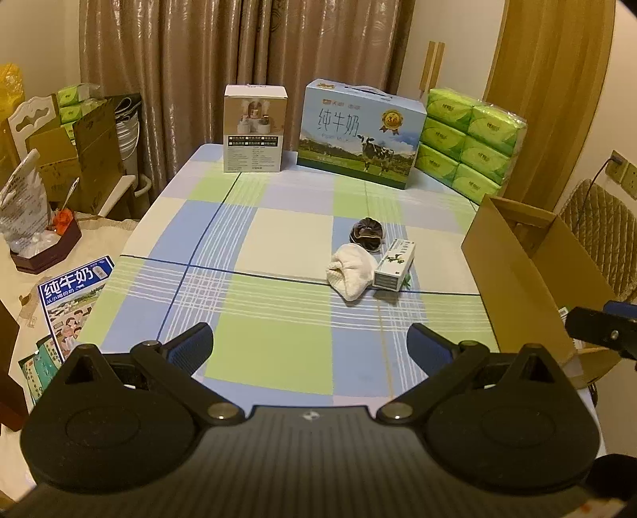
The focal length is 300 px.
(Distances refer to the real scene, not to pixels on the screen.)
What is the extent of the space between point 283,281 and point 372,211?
265 mm

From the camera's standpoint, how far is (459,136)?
64.2 centimetres

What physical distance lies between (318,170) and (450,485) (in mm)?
699

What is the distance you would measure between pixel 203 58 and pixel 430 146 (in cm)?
119.6

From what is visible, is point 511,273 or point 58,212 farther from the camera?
point 58,212

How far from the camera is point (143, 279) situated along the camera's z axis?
39.1 cm

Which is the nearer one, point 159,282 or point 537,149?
point 159,282

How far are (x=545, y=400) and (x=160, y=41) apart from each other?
5.606 feet

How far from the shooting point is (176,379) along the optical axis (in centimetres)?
7.1

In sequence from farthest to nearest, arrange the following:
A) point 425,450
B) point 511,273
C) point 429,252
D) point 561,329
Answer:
1. point 429,252
2. point 511,273
3. point 561,329
4. point 425,450

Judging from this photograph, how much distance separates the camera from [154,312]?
354 millimetres

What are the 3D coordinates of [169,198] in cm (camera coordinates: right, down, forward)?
(-28.4, -11.2, 54.2)

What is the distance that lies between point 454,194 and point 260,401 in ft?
2.24

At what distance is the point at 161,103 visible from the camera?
51.04 inches

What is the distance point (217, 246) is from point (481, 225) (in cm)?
45.5

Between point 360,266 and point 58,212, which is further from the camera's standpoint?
point 58,212

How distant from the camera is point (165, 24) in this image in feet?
3.30

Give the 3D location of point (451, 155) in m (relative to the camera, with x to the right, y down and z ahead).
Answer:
(0.366, -0.256, 0.686)

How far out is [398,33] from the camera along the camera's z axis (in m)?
1.12

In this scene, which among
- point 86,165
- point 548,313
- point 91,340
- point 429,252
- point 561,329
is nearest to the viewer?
point 561,329

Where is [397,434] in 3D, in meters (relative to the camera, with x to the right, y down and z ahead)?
(0.018, 0.038, 0.052)

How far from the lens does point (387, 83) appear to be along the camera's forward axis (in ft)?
4.36

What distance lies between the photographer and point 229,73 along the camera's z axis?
1210 millimetres
